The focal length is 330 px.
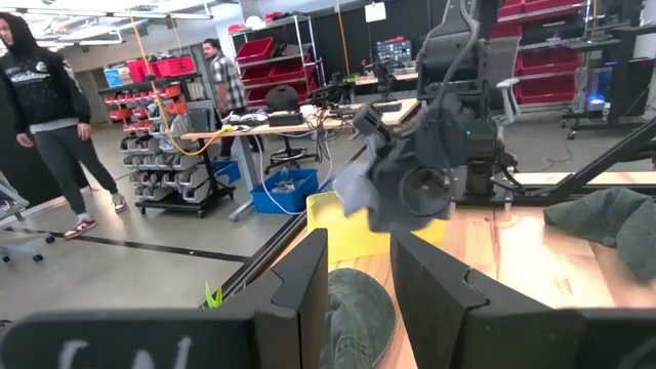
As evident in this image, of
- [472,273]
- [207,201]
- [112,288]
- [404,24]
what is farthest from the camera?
[404,24]

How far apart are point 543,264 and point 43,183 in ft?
17.294

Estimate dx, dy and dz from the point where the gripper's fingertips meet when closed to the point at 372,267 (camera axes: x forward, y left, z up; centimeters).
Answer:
(49.2, -6.6, -12.5)

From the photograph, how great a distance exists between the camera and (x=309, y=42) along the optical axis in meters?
5.275

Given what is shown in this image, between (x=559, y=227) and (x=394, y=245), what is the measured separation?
680 mm

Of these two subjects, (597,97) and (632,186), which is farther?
(597,97)

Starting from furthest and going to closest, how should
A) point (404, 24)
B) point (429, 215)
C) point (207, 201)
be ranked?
point (404, 24)
point (207, 201)
point (429, 215)

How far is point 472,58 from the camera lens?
15.57 inches

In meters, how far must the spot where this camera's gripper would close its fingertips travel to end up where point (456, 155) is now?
0.304

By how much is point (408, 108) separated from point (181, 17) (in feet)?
14.519

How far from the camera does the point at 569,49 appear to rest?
428.9cm

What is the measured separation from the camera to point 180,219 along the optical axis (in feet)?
11.078

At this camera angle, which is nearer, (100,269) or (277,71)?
(100,269)

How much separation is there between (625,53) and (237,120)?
4387 mm

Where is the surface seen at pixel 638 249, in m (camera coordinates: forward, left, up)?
(0.474, -0.444, -0.089)

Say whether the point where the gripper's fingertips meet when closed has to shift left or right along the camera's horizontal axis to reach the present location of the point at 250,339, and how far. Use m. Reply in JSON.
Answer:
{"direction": "left", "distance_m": 0.019}

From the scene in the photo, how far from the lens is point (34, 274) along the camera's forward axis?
2721 mm

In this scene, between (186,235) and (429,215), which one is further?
(186,235)

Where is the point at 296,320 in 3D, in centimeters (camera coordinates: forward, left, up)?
(6.0, 0.6, -2.4)

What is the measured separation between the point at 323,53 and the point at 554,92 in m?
3.390

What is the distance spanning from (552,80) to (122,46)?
20.811 ft

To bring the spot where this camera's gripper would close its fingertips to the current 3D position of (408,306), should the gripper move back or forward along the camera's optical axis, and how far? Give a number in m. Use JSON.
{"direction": "back", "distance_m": 0.022}

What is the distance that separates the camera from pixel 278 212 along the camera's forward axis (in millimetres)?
3241

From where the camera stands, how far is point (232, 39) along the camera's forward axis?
5402 mm

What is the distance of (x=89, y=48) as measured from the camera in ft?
16.528

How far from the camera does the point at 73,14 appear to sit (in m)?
4.694

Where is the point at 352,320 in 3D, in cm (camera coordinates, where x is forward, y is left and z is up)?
(42.4, -2.7, -17.0)
